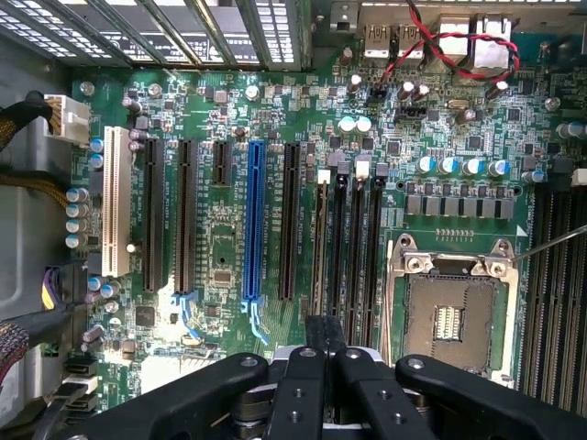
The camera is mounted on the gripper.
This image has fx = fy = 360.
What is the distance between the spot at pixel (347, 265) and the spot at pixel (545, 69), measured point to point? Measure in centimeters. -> 15.7 cm
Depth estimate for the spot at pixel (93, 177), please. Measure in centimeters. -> 21.1 cm
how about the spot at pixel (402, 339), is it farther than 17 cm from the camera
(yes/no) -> yes
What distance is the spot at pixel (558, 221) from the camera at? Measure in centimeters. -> 20.1 cm
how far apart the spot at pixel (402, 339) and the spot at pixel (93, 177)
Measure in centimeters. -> 20.6 cm
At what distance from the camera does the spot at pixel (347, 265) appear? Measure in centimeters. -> 21.0 cm
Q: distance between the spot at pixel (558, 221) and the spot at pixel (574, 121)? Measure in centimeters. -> 5.7 cm
